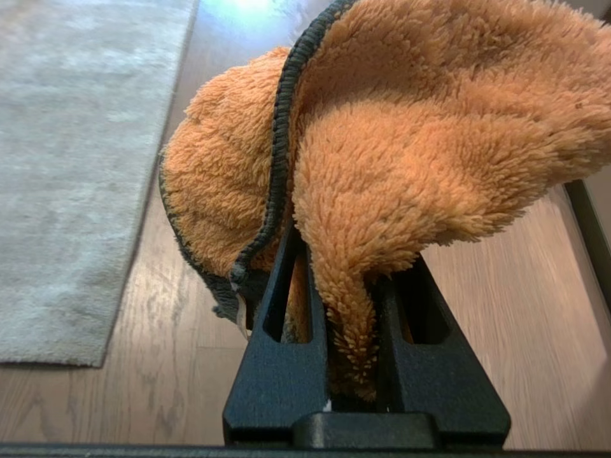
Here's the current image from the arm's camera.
Input: Work out which of the point at (233, 188) and the point at (54, 305) is closer to the camera. Format: JSON
Output: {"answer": "point at (233, 188)"}
Input: Camera-to-point at (130, 74) range (inches)? Format: JSON
Output: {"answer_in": 39}
Input: For this photo, is the point at (126, 431) or the point at (472, 294) closer to the camera? Format: JSON
Output: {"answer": "point at (126, 431)"}
Input: From where the camera is, is the point at (205, 145) the more distant one compared to the point at (12, 293)? Format: JSON
Output: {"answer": false}
Input: what is distance between the point at (12, 293) and the point at (472, 294)
(in inches) Format: JSON
Output: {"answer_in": 32}
